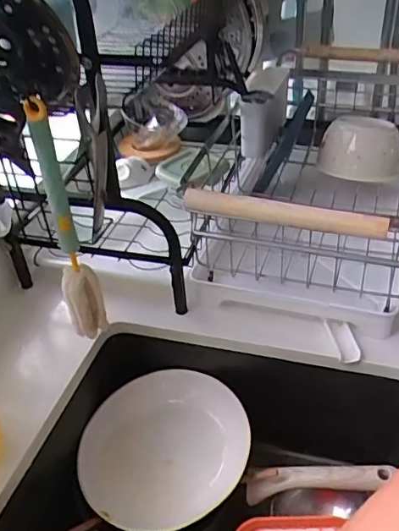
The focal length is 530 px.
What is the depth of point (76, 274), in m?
0.517
